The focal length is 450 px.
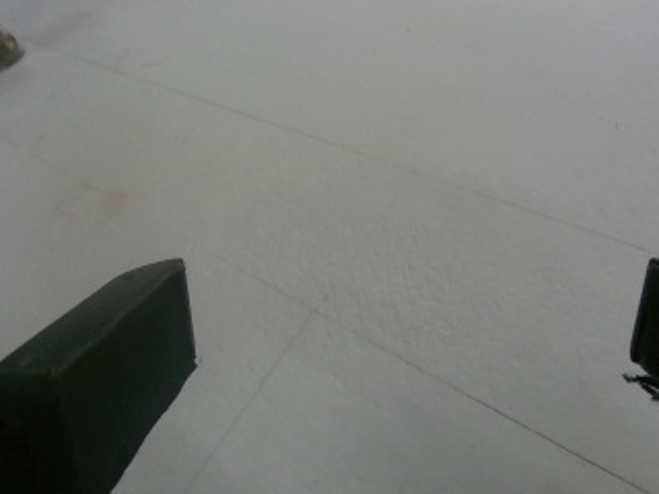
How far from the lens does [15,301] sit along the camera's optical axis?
25.7 centimetres

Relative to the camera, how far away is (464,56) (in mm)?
283

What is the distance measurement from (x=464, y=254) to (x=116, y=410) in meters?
0.167

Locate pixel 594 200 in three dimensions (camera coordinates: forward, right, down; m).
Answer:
(0.204, 0.127, -0.022)

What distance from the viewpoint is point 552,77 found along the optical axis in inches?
10.02

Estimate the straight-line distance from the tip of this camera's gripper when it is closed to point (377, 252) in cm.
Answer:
10.7

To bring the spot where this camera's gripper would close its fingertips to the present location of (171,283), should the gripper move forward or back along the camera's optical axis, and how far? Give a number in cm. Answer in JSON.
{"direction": "back", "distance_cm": 2.6}

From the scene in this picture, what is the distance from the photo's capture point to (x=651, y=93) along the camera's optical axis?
9.07 inches

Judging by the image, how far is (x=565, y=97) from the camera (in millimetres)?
244

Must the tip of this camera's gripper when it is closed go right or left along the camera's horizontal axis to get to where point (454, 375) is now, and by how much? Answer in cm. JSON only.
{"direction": "right", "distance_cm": 3.1}

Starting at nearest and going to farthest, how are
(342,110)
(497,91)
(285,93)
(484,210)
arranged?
1. (484,210)
2. (497,91)
3. (342,110)
4. (285,93)

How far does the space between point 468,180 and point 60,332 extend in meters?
0.201

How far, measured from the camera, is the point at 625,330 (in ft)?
0.555

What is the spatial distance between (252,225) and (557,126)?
174 mm

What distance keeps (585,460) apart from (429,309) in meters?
0.080

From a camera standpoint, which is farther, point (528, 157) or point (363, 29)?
point (363, 29)

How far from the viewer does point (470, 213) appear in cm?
21.7

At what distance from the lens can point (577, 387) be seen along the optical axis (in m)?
0.163

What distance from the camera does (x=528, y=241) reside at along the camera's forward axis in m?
0.200

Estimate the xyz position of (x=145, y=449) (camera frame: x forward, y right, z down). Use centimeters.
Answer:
(19.4, -7.6, 8.5)

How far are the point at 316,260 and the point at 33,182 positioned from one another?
8.42 inches

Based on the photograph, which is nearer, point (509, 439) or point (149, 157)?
point (509, 439)

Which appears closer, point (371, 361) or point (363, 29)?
point (371, 361)

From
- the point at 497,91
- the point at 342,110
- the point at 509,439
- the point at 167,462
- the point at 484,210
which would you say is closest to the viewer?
the point at 509,439

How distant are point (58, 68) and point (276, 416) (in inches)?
14.28

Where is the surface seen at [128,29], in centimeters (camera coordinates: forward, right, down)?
(40.5, -17.3, -19.0)

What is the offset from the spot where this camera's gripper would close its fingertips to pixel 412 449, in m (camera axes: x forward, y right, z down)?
(0.055, 0.013, 0.070)
